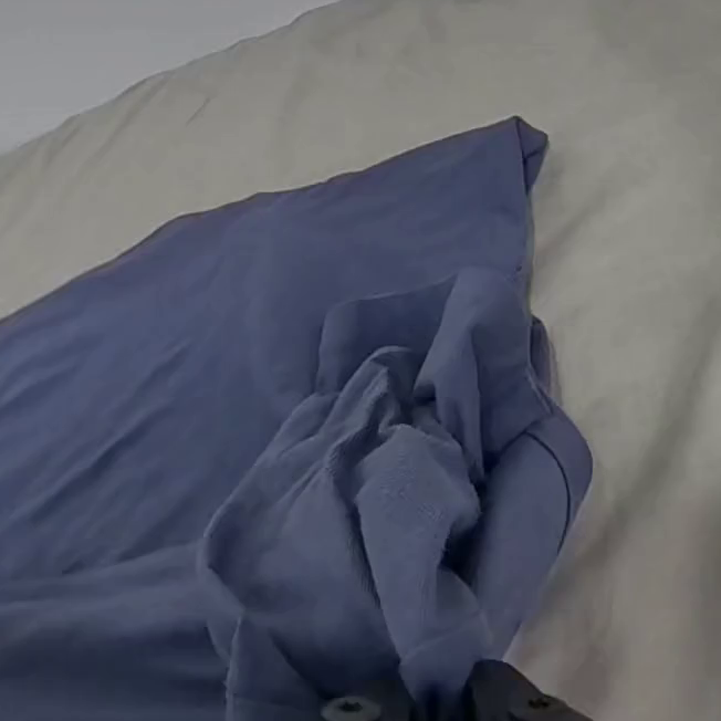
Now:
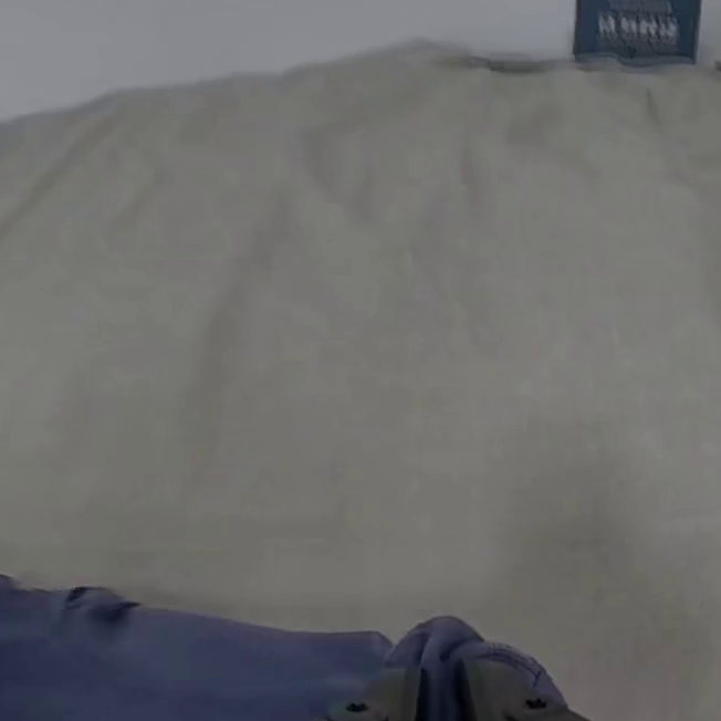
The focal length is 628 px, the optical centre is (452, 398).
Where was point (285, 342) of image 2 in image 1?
[325, 115]
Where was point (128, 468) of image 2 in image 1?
[236, 189]
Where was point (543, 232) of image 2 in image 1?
[482, 32]
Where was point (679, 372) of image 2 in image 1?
[575, 59]
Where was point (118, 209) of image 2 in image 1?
[186, 114]
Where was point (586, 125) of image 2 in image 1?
out of view
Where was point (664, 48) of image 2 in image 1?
out of view
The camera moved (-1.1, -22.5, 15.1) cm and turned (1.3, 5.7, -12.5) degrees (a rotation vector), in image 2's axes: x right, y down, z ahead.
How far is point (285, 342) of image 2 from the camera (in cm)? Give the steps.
Same point in image 1: (325, 115)
Lens distortion: too large to triangulate
Estimated depth ≈ 34.6 cm
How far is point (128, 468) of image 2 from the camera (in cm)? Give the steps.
Same point in image 1: (236, 189)
Lens distortion: too large to triangulate
Estimated depth ≈ 28.9 cm
